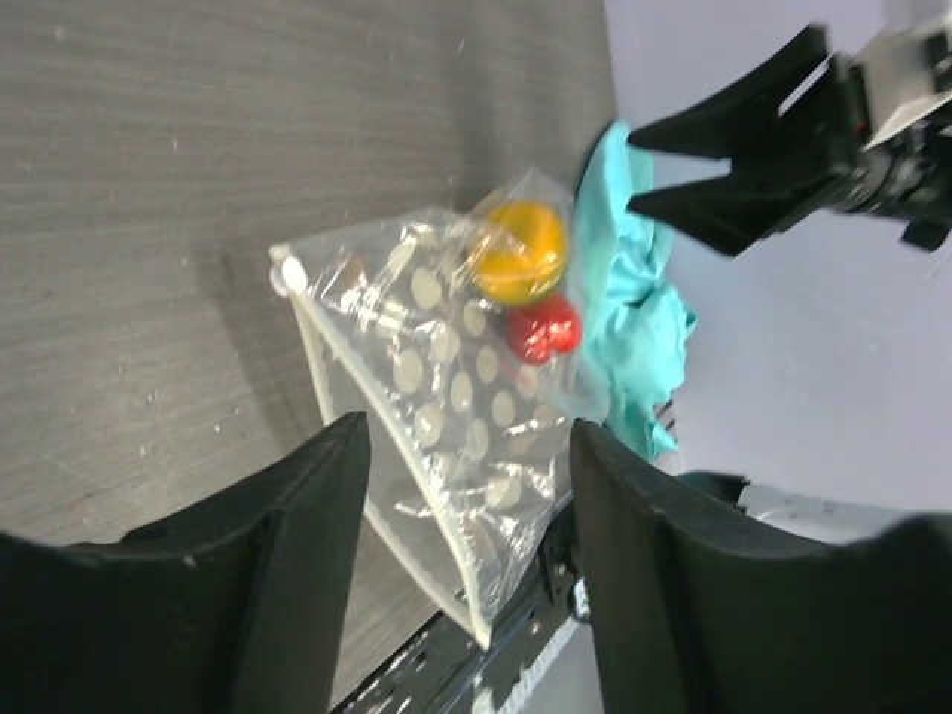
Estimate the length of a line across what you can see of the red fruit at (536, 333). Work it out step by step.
Actual size ≈ 5.8 cm
Endpoints: (509, 343), (579, 318)
Size in the image = √((579 − 509)² + (343 − 318)²) = 74 px
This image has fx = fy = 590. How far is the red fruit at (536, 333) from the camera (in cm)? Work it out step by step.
Distance = focal length × actual size ÷ size in the image = 590 × 5.8 ÷ 74 = 46.2 cm
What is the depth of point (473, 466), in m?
0.434
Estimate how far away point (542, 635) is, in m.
0.503
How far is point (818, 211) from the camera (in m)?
0.685
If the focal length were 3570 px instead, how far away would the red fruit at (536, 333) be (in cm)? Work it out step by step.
Distance = focal length × actual size ÷ size in the image = 3570 × 5.8 ÷ 74 = 279.8 cm
